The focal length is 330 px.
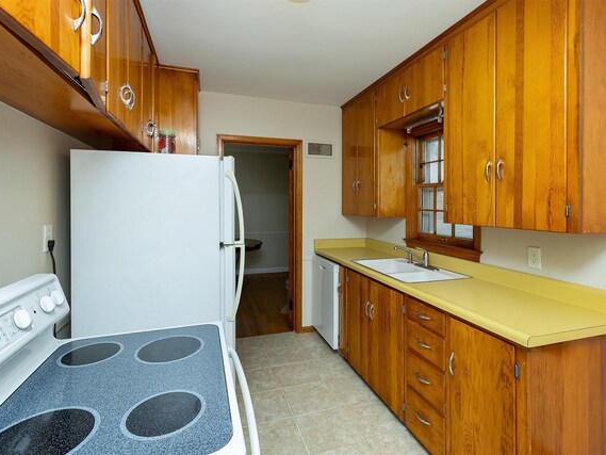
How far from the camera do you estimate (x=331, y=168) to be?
11.3 ft

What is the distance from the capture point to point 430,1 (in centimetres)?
167

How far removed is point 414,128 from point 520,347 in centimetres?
196

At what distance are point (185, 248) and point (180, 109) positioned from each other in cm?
129

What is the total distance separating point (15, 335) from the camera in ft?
2.94

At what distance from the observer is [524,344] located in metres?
1.14

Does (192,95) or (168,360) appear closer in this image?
(168,360)

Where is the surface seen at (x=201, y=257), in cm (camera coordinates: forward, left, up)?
(182, 57, -17)

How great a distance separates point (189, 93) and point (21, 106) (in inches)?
57.3

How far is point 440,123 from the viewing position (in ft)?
7.80

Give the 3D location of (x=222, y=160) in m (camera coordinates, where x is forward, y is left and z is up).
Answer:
(1.84, 0.46, 0.38)

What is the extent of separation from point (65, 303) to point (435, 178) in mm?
2478

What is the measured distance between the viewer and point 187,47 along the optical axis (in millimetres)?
2174

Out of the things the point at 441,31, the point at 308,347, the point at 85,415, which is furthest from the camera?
the point at 308,347

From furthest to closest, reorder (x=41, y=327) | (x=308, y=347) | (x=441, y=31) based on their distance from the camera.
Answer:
1. (x=308, y=347)
2. (x=441, y=31)
3. (x=41, y=327)

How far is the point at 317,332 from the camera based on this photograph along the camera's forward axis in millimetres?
3393

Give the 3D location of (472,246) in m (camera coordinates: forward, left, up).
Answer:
(2.16, -1.11, -0.13)

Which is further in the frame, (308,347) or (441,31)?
(308,347)

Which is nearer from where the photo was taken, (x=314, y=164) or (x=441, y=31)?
(x=441, y=31)

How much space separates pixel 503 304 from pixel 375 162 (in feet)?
5.28

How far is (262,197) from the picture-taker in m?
6.33

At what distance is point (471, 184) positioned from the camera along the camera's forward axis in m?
1.76

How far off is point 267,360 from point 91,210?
6.16 feet
